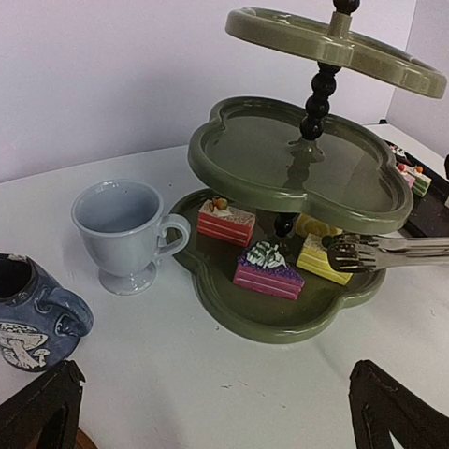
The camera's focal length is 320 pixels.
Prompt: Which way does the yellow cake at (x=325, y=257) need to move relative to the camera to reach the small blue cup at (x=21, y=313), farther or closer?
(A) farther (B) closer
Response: (B) closer

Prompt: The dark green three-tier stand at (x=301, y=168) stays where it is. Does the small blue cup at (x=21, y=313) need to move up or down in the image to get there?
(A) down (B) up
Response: (B) up

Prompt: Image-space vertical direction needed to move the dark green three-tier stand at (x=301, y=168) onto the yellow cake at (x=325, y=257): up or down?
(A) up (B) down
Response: (B) down

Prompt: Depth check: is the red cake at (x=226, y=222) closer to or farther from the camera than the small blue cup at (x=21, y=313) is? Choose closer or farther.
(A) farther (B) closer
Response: (A) farther

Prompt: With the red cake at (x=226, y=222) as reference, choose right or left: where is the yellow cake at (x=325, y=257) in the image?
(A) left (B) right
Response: (B) right

